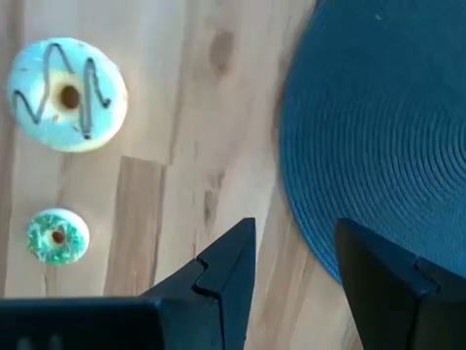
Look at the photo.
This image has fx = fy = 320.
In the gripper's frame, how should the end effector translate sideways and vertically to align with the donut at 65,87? Left: 166 mm / up: 36 mm
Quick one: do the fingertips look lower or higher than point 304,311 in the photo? Higher
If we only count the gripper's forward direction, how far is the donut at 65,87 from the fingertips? Around 148 mm
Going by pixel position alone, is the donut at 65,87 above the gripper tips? Yes
